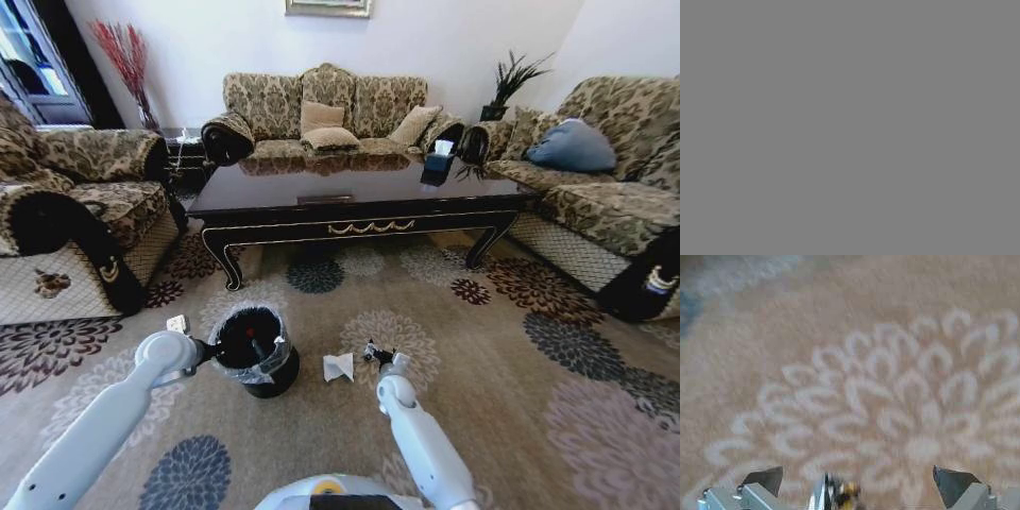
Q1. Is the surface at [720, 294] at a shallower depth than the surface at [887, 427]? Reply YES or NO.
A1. NO.

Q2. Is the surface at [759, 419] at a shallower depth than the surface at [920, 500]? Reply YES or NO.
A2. NO.

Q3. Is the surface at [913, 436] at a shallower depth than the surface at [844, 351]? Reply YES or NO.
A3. YES.

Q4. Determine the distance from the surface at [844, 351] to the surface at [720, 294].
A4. Approximately 0.353 meters.

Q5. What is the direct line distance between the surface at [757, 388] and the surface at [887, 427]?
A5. Approximately 0.179 meters.

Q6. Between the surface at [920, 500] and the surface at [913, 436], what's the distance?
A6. Approximately 0.068 meters.

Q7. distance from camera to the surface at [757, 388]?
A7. Approximately 0.464 meters.

